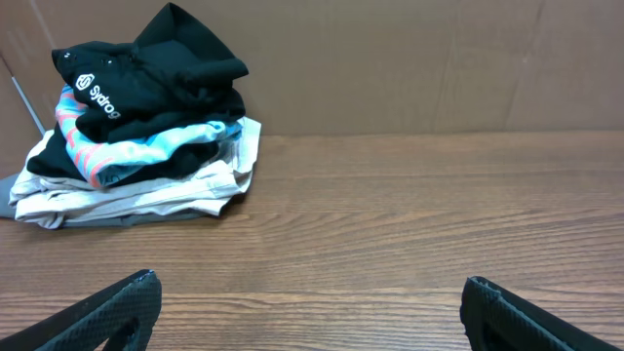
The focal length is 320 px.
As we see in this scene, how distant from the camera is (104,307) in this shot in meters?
0.071

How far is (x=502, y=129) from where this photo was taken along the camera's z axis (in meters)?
0.623

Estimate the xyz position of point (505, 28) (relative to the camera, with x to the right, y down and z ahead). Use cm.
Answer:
(32.2, -24.8, 52.5)

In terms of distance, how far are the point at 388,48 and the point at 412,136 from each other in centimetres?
17.1

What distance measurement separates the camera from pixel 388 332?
261 mm

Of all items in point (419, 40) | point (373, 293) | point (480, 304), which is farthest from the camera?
point (419, 40)

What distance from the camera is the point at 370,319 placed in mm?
273

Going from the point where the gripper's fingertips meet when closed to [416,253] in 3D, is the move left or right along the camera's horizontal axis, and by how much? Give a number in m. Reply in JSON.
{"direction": "right", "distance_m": 0.112}

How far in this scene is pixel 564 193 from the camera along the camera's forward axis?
434 mm

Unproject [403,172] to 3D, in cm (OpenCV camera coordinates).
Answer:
(14.0, -0.7, 49.2)

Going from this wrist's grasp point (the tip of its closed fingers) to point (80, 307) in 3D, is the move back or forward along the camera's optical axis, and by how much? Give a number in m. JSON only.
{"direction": "back", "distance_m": 0.028}

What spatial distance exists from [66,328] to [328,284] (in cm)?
26.4

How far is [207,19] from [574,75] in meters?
0.655

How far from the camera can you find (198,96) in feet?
1.193

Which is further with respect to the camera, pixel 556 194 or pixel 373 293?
pixel 556 194

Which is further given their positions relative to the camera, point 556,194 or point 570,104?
point 570,104

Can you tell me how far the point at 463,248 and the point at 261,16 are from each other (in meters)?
0.446

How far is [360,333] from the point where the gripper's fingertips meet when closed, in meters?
0.197

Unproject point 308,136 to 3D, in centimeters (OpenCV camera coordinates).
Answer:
(-0.9, -7.9, 61.5)

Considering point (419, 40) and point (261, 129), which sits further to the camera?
point (261, 129)

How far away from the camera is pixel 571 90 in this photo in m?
0.586

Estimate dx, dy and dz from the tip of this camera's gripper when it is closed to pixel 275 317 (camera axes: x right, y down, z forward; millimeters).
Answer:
(-32, 89, 181)

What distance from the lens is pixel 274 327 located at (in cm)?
26.8

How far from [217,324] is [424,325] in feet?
0.579

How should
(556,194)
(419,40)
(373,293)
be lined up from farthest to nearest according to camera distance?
(419,40) → (556,194) → (373,293)

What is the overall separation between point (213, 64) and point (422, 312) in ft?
1.124

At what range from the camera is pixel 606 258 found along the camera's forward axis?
1.076ft
